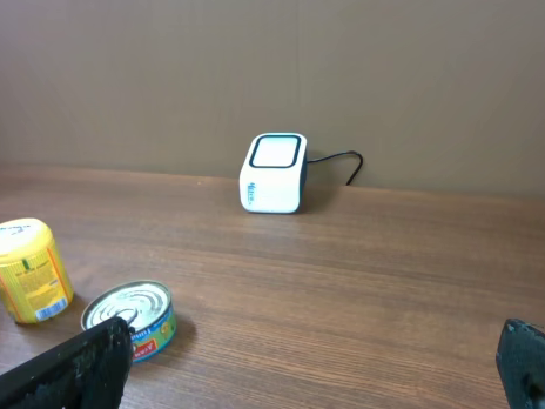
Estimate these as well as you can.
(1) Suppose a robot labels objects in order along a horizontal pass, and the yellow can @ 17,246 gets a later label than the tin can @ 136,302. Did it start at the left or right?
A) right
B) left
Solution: A)
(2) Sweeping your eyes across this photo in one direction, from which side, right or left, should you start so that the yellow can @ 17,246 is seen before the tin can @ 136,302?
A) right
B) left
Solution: B)
